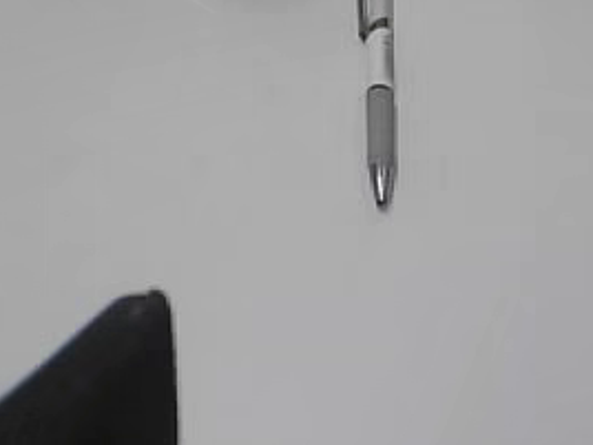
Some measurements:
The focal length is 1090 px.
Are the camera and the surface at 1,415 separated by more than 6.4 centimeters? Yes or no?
Yes

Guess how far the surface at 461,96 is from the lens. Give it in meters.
Around 0.451 meters.

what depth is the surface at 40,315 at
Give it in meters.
Maybe 0.416 meters.

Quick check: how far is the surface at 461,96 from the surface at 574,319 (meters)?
~0.111 meters

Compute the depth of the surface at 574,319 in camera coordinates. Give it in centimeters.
39.0 centimeters or so.

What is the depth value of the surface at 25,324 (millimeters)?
The depth is 414 millimeters.

